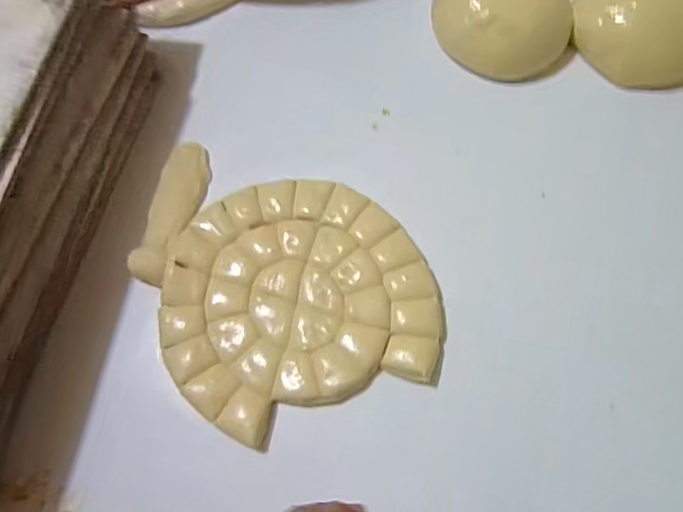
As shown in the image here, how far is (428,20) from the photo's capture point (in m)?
0.714

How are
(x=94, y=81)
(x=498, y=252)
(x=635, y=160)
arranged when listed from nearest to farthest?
(x=94, y=81) → (x=635, y=160) → (x=498, y=252)

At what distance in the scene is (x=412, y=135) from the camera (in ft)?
2.496

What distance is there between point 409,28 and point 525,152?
0.753ft

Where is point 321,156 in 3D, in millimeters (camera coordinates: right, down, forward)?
(-26, -135, 750)

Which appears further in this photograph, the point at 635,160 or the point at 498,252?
the point at 498,252

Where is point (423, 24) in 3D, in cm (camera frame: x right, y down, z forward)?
(10.7, -30.4, 71.3)

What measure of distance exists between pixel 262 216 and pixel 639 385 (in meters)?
0.526

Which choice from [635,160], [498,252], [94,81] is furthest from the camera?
[498,252]

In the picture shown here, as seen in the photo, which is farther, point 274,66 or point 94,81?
point 274,66

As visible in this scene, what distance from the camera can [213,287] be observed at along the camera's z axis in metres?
0.609

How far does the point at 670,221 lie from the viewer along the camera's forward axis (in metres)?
0.671

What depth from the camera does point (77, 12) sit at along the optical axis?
22.96 inches

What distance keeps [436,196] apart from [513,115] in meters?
0.152

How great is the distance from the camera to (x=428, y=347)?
568mm

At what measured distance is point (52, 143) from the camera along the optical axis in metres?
0.574

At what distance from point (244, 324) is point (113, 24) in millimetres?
362

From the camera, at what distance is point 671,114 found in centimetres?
66.4

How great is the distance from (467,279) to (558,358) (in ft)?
0.553

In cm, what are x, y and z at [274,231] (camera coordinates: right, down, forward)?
(-7.5, -2.8, 63.0)

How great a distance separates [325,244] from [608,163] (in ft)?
1.322

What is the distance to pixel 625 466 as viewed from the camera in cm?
68.2
